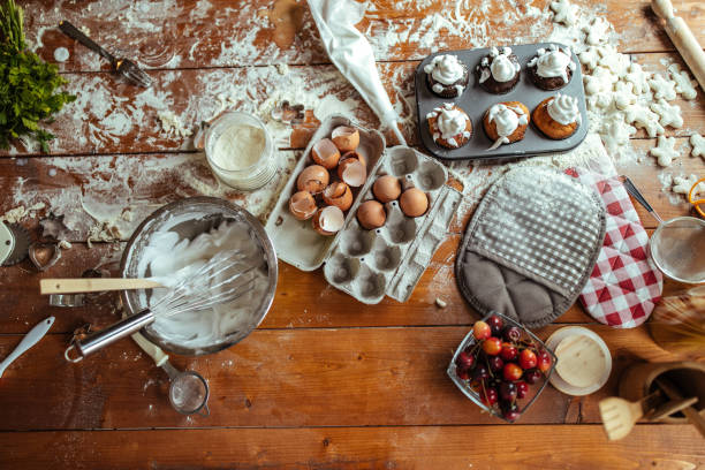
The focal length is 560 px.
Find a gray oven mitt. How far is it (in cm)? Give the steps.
Location: (531, 245)
Edges: (484, 313), (574, 179)
Size in the image = sqrt((574 - 484)**2 + (313 - 179)**2) = 161 px
Physical size ~ 25.6 cm
Depth = focal length * physical size / size in the image = 560 * 25.6 / 161 = 89.0 cm
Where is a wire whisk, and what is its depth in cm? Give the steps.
Location: (182, 298)
Edges: (65, 356), (260, 259)
Size in the image = sqrt((260 - 65)**2 + (356 - 259)**2) = 218 px
Physical size ~ 31.1 cm
Depth = focal length * physical size / size in the image = 560 * 31.1 / 218 = 79.9 cm
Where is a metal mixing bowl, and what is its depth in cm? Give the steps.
Location: (189, 228)
Edges: (184, 199), (214, 351)
Size in the image = sqrt((214 - 184)**2 + (351 - 199)**2) = 155 px
Physical size ~ 21.6 cm
Depth = focal length * physical size / size in the image = 560 * 21.6 / 155 = 78.0 cm
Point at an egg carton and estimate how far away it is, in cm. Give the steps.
Location: (374, 247)
Edges: (294, 265), (446, 180)
Size in the image = sqrt((446 - 294)**2 + (265 - 180)**2) = 174 px
Physical size ~ 26.6 cm
Depth = focal length * physical size / size in the image = 560 * 26.6 / 174 = 85.6 cm
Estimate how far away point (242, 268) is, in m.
0.81
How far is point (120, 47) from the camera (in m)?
0.94
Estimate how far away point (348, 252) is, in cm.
85.7
